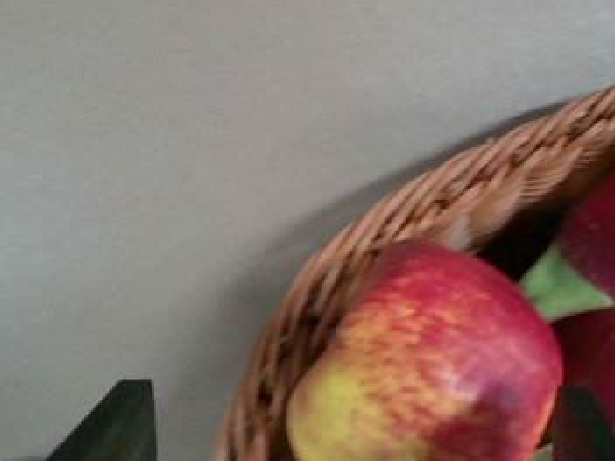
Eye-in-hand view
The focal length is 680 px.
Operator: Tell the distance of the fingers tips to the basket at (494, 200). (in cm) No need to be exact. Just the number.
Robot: 10
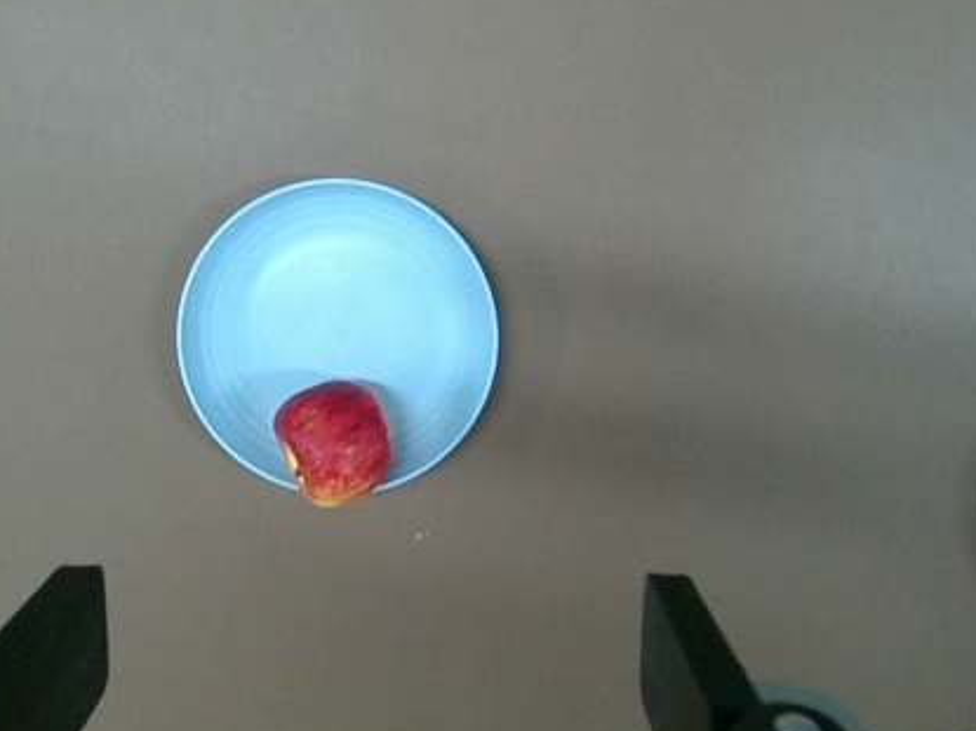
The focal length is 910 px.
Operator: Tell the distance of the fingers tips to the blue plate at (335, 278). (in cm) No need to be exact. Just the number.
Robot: 43
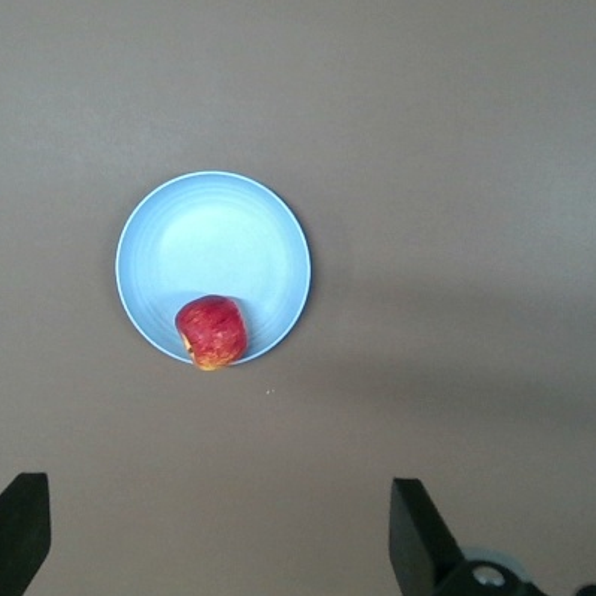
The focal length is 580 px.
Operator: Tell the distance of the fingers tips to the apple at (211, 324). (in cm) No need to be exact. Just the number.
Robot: 39
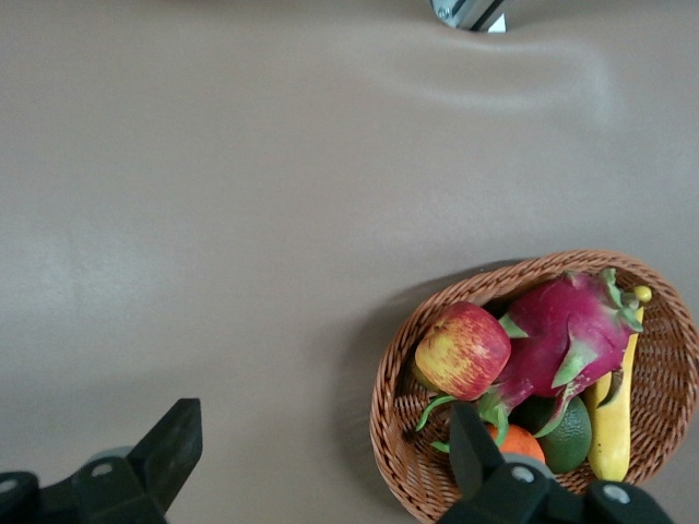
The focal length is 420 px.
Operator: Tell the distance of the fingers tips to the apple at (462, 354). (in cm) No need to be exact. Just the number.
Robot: 17
